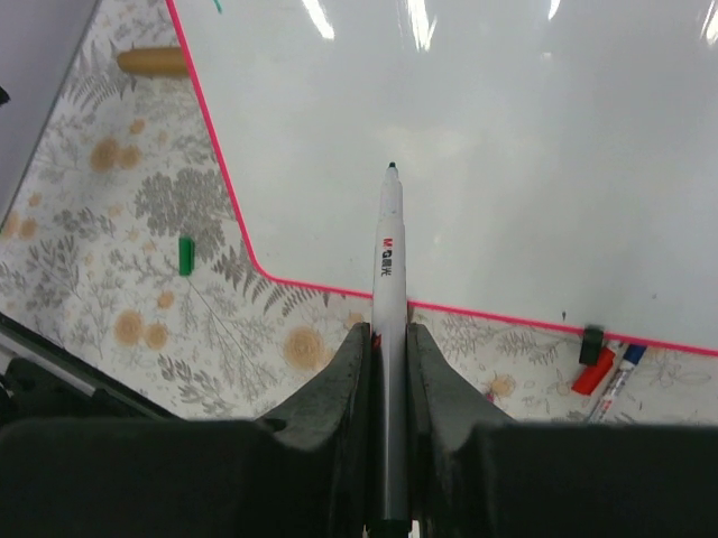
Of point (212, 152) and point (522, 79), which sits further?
point (212, 152)

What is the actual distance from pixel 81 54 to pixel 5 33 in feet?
0.331

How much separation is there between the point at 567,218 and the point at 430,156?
0.097 meters

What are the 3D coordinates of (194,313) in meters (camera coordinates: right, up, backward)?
(-0.169, -0.046, -0.513)

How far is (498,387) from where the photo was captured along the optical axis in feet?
1.264

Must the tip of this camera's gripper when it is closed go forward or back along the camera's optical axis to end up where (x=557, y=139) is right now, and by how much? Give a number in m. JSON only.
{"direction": "forward", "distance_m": 0.128}

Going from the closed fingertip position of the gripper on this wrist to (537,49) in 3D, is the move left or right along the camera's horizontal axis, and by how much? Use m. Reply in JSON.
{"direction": "right", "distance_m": 0.087}

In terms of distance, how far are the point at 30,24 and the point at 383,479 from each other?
83.1cm

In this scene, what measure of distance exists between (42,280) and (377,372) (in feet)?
2.043

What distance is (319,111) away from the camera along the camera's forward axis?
0.334m

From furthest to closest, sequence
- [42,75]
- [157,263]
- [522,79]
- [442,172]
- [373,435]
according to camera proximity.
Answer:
[42,75] → [157,263] → [442,172] → [522,79] → [373,435]

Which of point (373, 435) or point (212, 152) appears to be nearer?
point (373, 435)

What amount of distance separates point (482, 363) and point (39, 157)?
61.8cm

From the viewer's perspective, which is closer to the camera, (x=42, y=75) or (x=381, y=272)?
(x=381, y=272)

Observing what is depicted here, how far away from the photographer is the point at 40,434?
0.116 ft

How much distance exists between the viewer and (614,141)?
26.4 centimetres

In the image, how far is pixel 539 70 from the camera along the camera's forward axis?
26.0 cm

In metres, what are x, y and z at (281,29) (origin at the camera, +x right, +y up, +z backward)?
(-0.049, 0.151, -0.311)

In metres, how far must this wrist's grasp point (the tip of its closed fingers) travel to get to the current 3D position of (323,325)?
0.310

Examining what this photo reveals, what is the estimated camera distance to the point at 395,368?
0.118 m

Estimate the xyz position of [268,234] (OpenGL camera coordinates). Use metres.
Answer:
(-0.077, 0.029, -0.426)

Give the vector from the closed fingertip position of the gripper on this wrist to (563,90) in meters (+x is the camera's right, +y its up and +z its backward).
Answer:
(0.103, 0.119, -0.111)

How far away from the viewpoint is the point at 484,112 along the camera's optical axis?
0.287 metres

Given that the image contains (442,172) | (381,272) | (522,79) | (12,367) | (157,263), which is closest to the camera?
(381,272)

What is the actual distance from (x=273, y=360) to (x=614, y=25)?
1.238 feet

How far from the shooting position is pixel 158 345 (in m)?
0.522

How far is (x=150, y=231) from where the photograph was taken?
1.827 ft
